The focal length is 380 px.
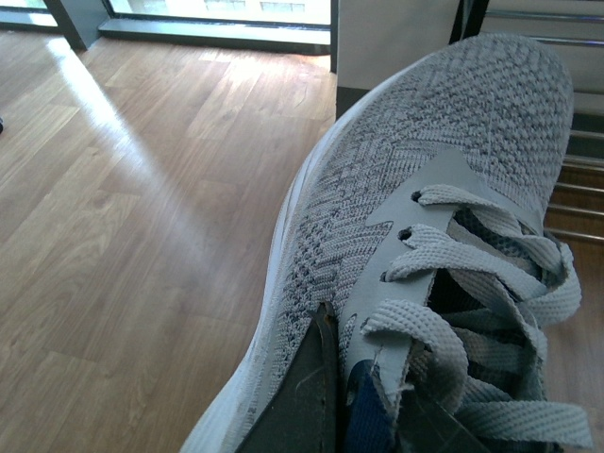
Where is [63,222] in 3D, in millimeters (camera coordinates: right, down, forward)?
(-518, -21, 813)

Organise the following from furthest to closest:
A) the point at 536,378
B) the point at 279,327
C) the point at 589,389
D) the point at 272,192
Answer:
the point at 272,192, the point at 589,389, the point at 279,327, the point at 536,378

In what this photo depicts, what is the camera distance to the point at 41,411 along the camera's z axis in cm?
57.7

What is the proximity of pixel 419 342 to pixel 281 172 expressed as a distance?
79.4 centimetres

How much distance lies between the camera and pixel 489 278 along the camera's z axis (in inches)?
3.51

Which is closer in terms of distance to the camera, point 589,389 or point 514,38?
point 514,38

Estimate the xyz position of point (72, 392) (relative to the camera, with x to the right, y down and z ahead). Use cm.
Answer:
(-36.3, 25.3, 59.0)

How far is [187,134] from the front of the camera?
37.65 inches

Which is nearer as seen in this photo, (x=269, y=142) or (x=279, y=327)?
(x=279, y=327)

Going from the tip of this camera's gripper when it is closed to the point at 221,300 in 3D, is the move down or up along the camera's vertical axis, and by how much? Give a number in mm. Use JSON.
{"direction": "down", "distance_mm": 100}

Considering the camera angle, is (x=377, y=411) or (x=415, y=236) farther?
(x=415, y=236)

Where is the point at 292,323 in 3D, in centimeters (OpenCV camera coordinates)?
(-0.3, 2.6, 10.6)

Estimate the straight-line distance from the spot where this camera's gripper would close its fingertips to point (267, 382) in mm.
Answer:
27

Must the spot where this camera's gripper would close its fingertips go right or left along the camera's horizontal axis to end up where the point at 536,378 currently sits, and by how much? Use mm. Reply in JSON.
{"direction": "right", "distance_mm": 45}

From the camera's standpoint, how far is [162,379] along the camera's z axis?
1.940ft

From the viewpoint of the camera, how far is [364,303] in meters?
0.084

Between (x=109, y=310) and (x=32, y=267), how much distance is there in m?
0.217

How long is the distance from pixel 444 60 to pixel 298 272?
0.095m

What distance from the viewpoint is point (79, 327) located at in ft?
2.157

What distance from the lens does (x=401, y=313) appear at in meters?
0.072

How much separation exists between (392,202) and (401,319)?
0.146 feet

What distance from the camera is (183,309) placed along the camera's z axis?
0.660 metres

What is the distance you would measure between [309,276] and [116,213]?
811mm

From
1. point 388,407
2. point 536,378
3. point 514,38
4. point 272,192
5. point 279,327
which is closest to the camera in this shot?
point 388,407

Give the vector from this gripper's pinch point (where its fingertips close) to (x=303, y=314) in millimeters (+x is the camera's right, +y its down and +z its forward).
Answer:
(-8, 1, 2)

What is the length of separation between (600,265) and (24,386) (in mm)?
992

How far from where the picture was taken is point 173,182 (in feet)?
2.798
